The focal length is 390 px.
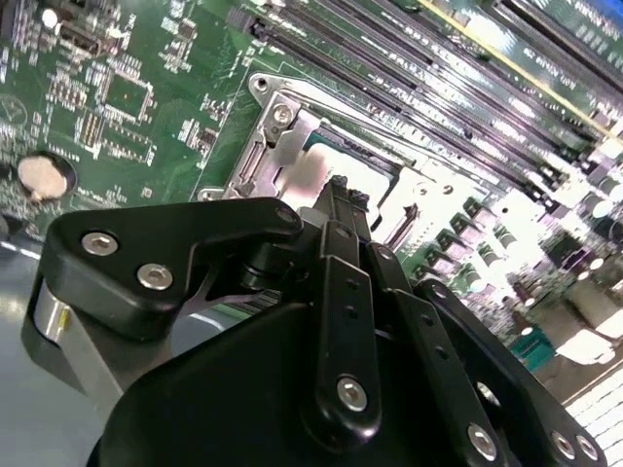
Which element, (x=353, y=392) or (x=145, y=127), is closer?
(x=353, y=392)

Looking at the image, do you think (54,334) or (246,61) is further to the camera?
(246,61)

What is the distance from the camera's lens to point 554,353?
0.22 meters

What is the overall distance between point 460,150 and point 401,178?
2.8cm

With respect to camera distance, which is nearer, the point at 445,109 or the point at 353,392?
the point at 353,392

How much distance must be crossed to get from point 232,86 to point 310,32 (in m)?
0.04

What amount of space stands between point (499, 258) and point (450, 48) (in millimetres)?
102

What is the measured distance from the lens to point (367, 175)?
0.537 ft

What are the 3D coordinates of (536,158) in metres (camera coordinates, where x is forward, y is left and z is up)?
(0.166, -0.098, 0.032)

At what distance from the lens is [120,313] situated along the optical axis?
67mm

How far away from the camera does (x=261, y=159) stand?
0.16m

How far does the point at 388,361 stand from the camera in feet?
0.28

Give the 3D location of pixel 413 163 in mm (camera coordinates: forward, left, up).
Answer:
(167, -45, 29)

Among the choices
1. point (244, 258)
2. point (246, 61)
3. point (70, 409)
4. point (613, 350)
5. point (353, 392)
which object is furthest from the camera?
point (70, 409)

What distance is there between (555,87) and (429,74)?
0.05 meters

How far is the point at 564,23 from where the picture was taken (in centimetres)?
14.0

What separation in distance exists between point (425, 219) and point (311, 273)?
0.335ft

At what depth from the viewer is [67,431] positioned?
25.5 centimetres

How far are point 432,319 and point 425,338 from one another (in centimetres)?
1.0

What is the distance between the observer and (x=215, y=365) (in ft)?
0.21

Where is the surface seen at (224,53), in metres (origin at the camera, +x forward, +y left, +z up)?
(0.146, 0.032, 0.067)

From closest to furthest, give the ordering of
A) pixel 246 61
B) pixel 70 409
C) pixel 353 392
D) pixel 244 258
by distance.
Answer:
pixel 353 392, pixel 244 258, pixel 246 61, pixel 70 409

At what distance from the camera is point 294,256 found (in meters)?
0.11
